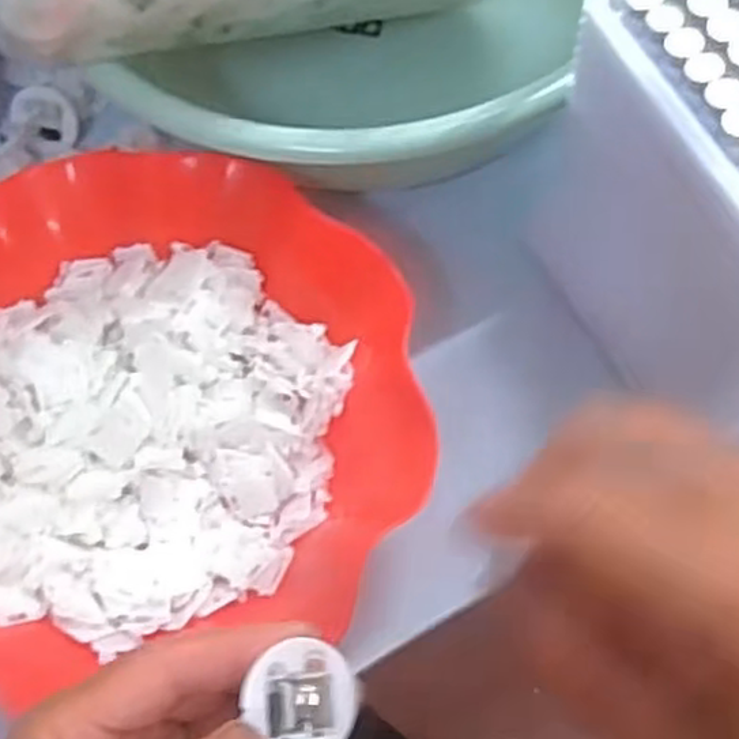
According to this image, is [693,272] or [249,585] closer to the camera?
[693,272]

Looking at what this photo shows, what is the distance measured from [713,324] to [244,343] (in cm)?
18.5

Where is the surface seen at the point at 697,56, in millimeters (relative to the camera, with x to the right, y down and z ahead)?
(104, -99, 311)

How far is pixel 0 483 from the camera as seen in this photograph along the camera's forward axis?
0.368 m

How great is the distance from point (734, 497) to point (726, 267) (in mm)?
132

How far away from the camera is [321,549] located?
14.38 inches

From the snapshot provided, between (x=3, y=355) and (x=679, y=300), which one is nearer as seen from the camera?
(x=679, y=300)

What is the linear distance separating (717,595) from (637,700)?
0.121 ft

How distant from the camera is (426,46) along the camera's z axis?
0.511 m

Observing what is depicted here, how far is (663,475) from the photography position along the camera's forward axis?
0.201m

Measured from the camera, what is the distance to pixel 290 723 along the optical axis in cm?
24.8

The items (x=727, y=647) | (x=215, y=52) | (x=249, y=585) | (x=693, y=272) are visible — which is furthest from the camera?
(x=215, y=52)

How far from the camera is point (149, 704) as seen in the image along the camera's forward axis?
25.4 cm

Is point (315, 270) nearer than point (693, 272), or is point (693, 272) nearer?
point (693, 272)

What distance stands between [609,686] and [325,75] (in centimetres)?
38.4

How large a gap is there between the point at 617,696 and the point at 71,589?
0.746 feet

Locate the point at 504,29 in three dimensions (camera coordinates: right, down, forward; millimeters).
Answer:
(70, -177, 509)

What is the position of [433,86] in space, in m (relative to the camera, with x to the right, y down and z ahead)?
(0.034, -0.152, 0.521)

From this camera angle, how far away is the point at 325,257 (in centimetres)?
39.4

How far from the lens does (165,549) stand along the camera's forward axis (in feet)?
1.236

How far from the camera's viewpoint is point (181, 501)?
1.271 ft

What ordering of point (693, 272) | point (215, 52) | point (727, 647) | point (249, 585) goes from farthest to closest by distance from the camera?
point (215, 52) > point (249, 585) > point (693, 272) > point (727, 647)

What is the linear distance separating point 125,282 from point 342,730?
0.734 feet
